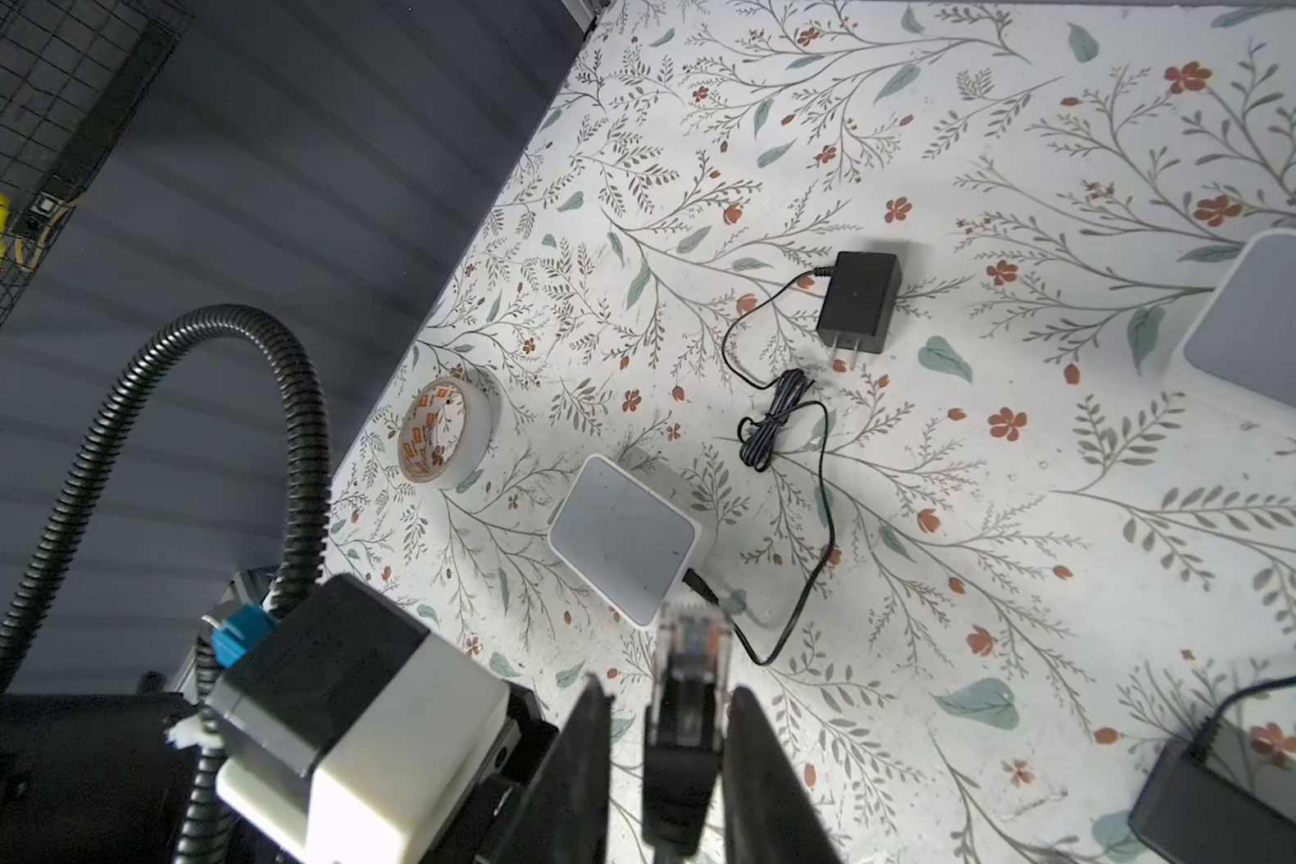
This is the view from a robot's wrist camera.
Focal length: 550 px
the black adapter located at (867, 275) compared to the tape roll, nearer: The black adapter
the black adapter located at (867, 275) end-to-end length: 54 millimetres
true width of the black adapter located at (867, 275): 38 millimetres
